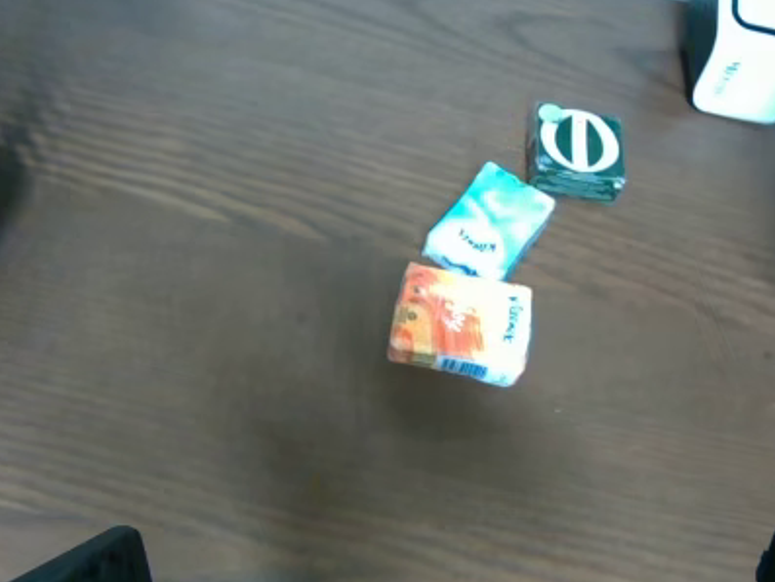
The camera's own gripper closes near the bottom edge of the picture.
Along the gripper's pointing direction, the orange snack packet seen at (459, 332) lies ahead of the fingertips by 23.9 cm.
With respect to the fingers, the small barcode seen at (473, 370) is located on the right.
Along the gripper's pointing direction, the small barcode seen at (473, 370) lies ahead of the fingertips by 23.4 cm.
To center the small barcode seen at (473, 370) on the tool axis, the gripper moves 1.3 cm right and 9.4 cm down.
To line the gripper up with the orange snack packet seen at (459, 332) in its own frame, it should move 0.5 cm right and 7.5 cm down.
